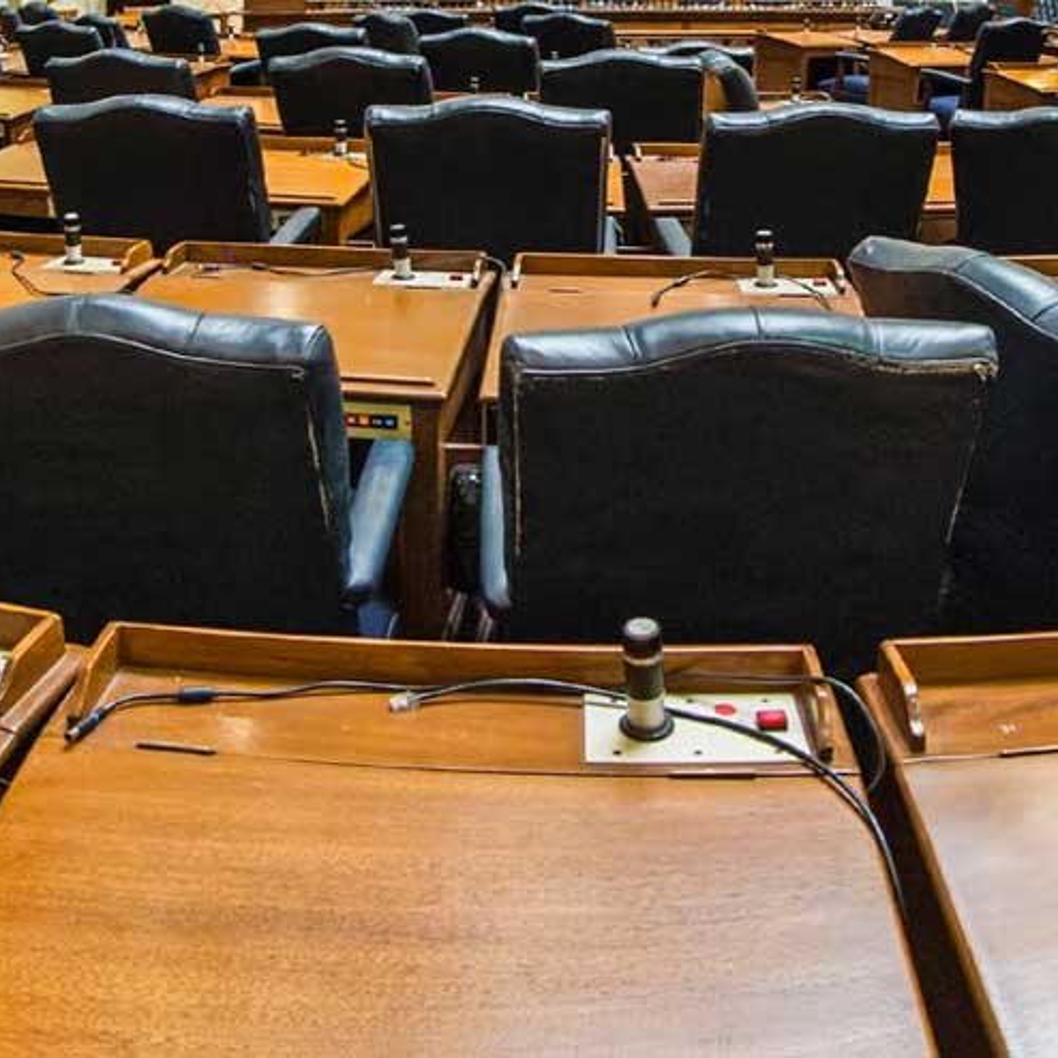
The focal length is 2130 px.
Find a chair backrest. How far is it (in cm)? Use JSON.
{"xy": [742, 485], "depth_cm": 247.0}
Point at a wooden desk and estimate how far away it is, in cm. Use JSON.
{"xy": [279, 163], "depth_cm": 518.4}
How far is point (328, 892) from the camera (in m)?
1.951
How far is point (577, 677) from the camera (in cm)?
224.3
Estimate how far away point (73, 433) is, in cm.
253.8
